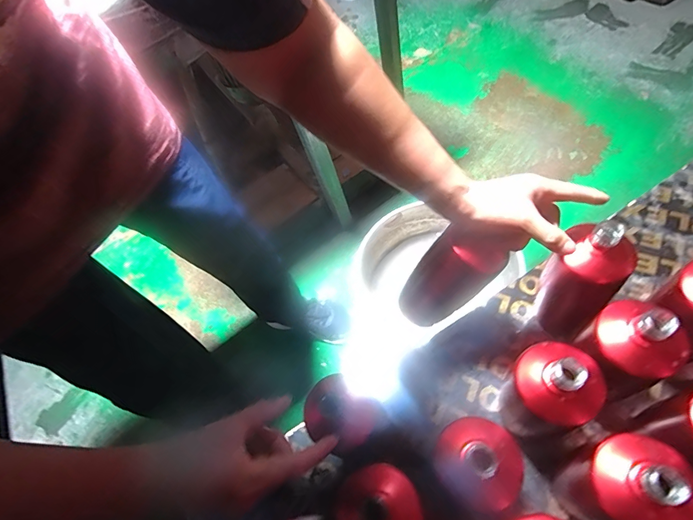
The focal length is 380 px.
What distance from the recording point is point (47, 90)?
39.2cm

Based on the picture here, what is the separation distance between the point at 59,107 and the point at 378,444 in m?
0.56

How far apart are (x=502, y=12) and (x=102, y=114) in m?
1.61

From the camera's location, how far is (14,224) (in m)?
0.40

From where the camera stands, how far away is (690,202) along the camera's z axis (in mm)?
621

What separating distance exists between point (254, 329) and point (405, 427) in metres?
0.60

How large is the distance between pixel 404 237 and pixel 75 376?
0.70m

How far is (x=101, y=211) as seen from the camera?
1.508 feet

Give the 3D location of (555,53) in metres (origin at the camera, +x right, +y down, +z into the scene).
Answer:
(0.723, -0.715, 1.330)

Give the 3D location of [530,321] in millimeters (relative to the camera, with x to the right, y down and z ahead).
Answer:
(278, 93, 579)

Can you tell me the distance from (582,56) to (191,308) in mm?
1489

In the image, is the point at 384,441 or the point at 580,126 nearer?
the point at 384,441

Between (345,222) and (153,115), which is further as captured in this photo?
(345,222)

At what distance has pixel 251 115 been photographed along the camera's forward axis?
4.204 ft

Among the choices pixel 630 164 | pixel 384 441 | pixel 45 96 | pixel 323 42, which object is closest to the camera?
pixel 323 42

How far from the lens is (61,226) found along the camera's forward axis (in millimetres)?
431

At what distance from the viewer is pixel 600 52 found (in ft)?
4.20

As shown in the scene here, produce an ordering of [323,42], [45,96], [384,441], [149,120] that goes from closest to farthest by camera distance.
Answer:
[323,42] → [45,96] → [149,120] → [384,441]

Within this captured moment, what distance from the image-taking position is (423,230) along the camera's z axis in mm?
944

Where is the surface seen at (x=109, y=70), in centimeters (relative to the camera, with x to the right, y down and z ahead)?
(-26.0, -20.8, 42.1)

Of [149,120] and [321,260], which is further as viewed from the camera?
[321,260]

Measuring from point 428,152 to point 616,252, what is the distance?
0.795 ft

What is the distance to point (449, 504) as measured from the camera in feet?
1.59
